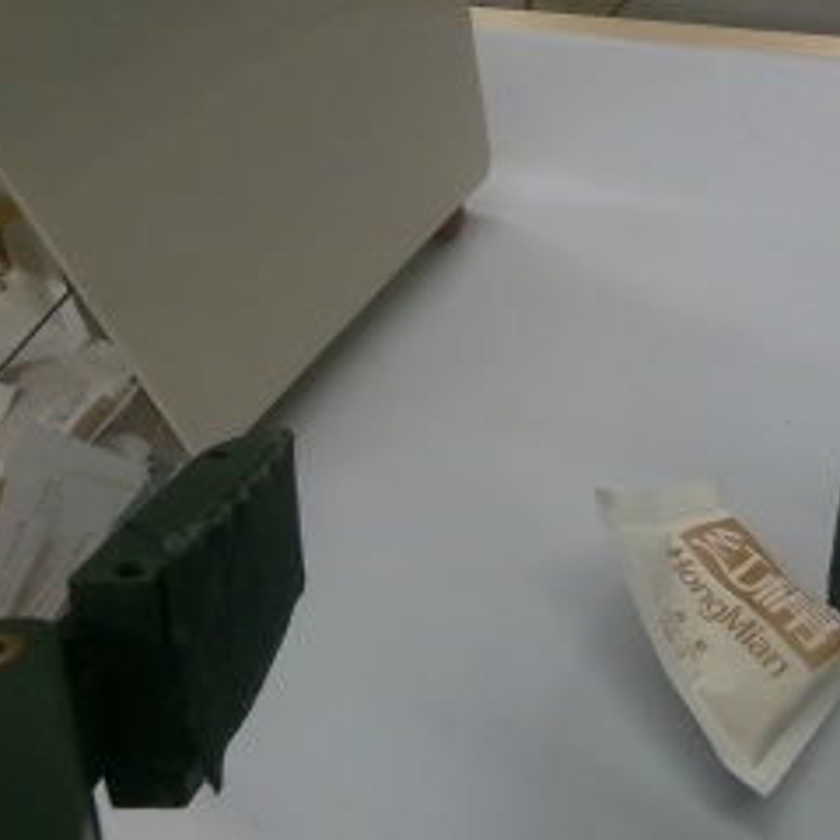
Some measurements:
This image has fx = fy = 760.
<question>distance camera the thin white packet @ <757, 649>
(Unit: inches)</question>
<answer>6.3</answer>
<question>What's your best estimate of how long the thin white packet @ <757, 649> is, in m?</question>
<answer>0.063</answer>
